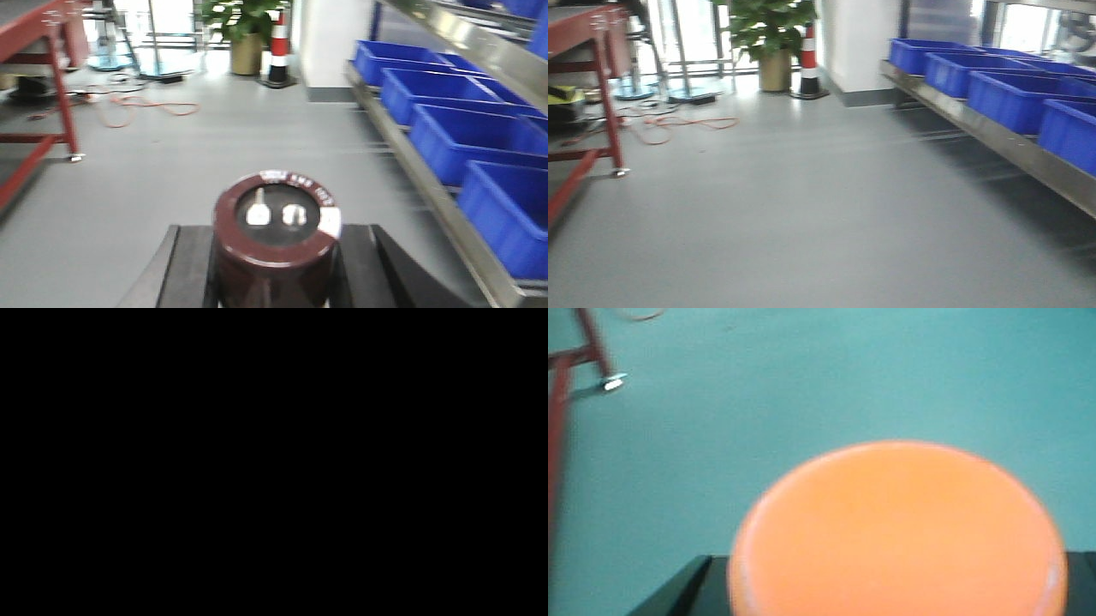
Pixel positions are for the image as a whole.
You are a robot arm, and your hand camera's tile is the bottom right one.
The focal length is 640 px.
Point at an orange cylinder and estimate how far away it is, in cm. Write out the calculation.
Position in the image: (895, 556)
Endpoints: (730, 596), (1066, 596)
Size in pixels = 1066 - 730 = 336 px
True size ≈ 4.9 cm
Distance from the camera = focal length × true size / size in pixels = 640 × 4.9 / 336 = 9.3 cm
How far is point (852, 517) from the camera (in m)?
0.104
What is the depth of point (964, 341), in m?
2.007
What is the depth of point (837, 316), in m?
2.122
